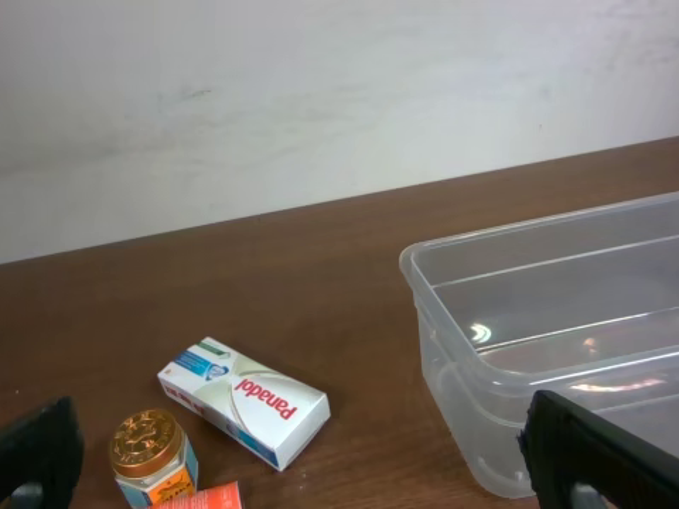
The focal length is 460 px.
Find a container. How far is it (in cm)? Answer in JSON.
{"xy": [153, 457], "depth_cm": 23.9}
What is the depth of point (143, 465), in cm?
23.8
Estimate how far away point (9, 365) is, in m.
0.413
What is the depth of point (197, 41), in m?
0.522
